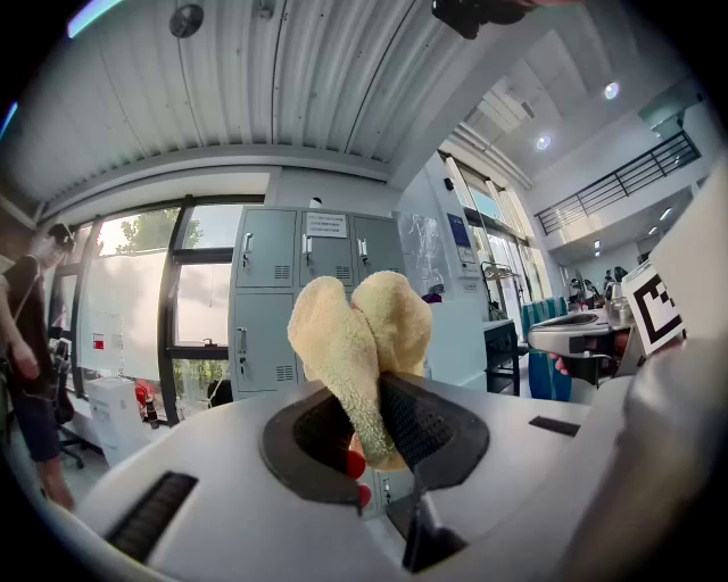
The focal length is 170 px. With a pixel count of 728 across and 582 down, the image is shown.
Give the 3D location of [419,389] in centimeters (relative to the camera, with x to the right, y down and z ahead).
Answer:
(2.7, 5.0, 7.7)

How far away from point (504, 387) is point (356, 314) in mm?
1940

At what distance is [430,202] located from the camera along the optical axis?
1971 mm

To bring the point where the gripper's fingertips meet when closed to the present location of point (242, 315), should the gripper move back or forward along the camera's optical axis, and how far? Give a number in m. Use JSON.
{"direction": "forward", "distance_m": 0.523}

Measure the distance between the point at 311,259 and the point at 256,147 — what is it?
1.440m

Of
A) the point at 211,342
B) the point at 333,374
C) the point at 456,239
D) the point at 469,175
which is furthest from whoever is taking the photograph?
the point at 469,175

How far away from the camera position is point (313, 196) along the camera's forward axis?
4.516 ft

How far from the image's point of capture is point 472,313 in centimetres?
101.8

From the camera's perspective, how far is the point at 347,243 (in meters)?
0.887

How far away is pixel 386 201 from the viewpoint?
167.7 centimetres

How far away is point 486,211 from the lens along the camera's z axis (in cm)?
326.0

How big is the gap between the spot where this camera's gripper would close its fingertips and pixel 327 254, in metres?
0.787

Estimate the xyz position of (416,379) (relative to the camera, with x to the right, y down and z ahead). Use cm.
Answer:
(3.0, 5.2, 9.1)

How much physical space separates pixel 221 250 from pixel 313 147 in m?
1.317

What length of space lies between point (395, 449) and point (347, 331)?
8.0cm

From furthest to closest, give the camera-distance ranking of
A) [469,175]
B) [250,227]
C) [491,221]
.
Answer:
1. [469,175]
2. [491,221]
3. [250,227]

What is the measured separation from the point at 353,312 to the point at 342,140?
6.422ft

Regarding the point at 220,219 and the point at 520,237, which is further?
the point at 520,237

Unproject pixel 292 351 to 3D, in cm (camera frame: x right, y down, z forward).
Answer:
(-31.0, 26.0, 67.6)

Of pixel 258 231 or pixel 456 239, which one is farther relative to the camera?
pixel 456 239

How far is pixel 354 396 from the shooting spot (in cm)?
8.2

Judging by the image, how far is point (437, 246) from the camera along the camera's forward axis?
121.5cm

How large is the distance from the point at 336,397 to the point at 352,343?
0.030 m

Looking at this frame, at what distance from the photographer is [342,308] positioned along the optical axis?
10.1cm

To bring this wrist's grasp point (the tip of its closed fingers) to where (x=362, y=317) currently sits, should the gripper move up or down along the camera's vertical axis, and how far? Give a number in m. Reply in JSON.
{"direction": "up", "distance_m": 0.037}

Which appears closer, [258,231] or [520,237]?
[258,231]

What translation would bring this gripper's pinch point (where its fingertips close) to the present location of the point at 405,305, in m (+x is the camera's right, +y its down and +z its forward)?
(0.019, -0.044, 0.005)
